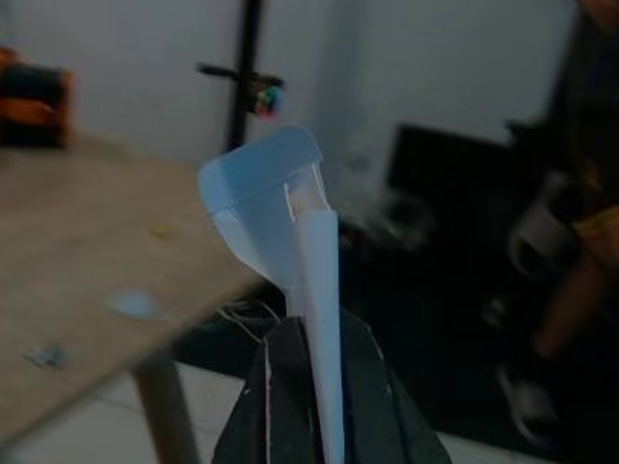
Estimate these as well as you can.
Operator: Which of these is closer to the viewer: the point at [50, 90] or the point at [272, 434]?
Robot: the point at [272, 434]
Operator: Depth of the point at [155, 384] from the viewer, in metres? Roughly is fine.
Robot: 0.62 m
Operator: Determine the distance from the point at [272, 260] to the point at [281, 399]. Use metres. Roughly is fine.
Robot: 0.04 m
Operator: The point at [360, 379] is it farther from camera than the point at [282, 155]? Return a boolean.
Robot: false
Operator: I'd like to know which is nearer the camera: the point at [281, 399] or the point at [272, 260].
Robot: the point at [281, 399]
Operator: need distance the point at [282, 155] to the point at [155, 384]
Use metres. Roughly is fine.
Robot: 0.55 m
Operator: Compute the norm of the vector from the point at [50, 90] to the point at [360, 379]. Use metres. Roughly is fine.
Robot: 0.64 m
